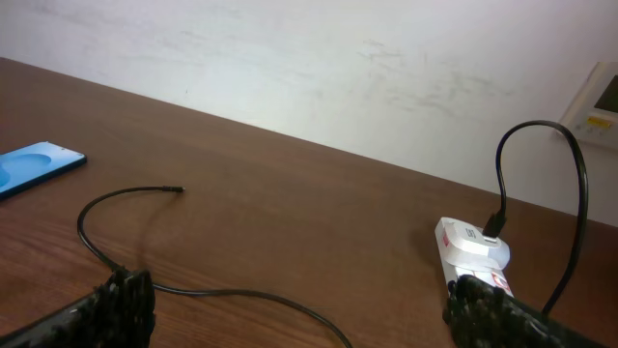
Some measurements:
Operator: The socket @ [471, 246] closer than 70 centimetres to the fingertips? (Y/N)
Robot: Y.
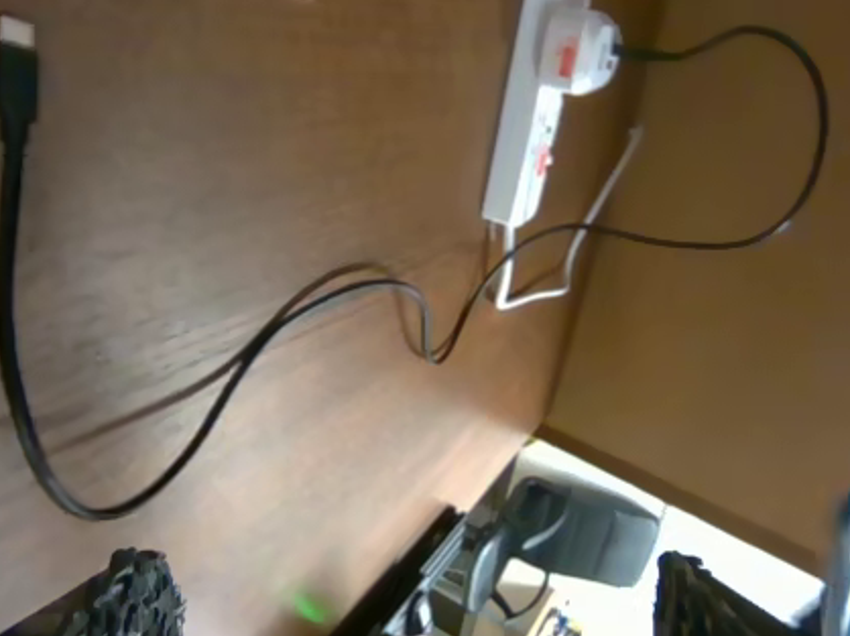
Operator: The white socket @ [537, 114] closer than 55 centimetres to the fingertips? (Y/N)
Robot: Y.
